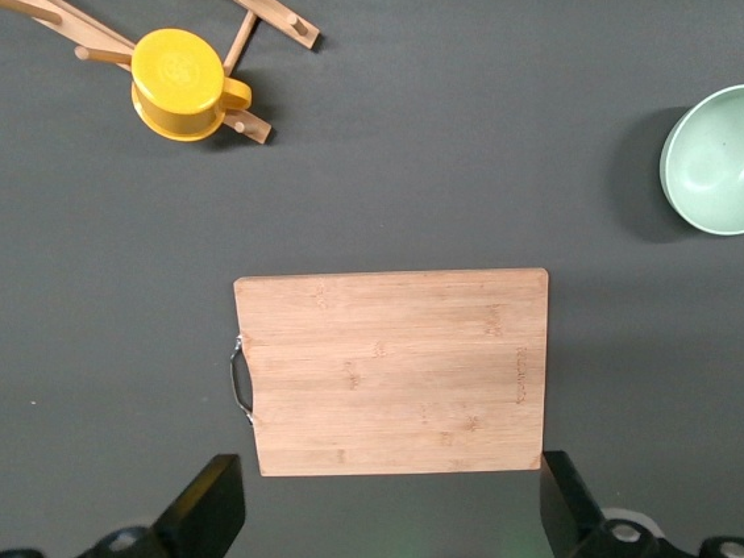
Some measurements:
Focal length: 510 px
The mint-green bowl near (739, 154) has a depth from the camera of 0.505 meters.
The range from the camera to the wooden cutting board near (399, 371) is 0.564 meters.
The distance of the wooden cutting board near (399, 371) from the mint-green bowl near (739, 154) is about 0.413 meters.
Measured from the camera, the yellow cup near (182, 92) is 0.398 meters away.
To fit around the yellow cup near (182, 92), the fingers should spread 0.089 meters.
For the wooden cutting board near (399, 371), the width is 0.325 meters.
